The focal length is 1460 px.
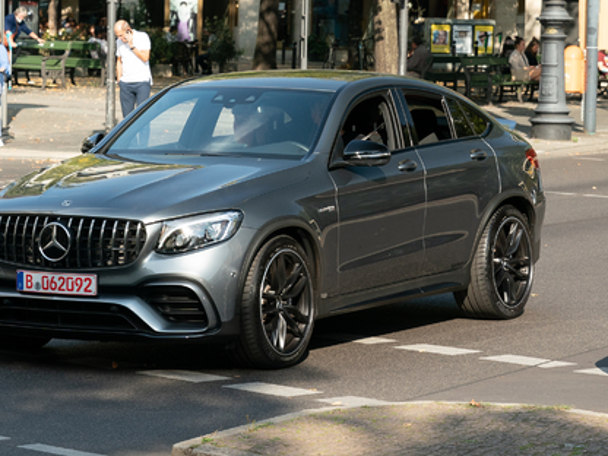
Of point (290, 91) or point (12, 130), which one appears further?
point (12, 130)

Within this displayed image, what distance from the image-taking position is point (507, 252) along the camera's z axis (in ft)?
33.0

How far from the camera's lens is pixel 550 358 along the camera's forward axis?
8.69 meters

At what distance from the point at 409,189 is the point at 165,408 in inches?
103

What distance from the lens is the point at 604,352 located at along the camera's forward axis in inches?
350

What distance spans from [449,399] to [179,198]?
178 centimetres

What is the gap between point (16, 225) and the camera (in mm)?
7915

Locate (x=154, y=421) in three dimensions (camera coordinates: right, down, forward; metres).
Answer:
(-0.70, 0.91, 6.86)

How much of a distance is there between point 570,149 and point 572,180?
503 cm

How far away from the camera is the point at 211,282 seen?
25.2 ft

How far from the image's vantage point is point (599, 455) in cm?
586

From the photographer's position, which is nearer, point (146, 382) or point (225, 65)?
point (146, 382)

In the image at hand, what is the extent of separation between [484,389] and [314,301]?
46.6 inches

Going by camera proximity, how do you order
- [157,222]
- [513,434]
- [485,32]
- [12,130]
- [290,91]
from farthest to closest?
[485,32] → [12,130] → [290,91] → [157,222] → [513,434]

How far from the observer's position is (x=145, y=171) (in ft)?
27.2

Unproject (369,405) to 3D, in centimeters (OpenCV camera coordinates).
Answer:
(31, 84, 690)

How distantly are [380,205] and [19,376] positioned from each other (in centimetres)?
241

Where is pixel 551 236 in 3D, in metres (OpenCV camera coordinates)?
(2.44, 0.08, 14.51)

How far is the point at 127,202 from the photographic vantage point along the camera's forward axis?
7781 millimetres

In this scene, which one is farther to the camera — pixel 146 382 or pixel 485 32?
pixel 485 32

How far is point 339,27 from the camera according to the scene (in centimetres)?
5975

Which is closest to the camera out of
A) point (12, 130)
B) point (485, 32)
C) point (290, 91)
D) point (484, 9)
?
point (290, 91)

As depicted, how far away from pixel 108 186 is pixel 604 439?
321 cm
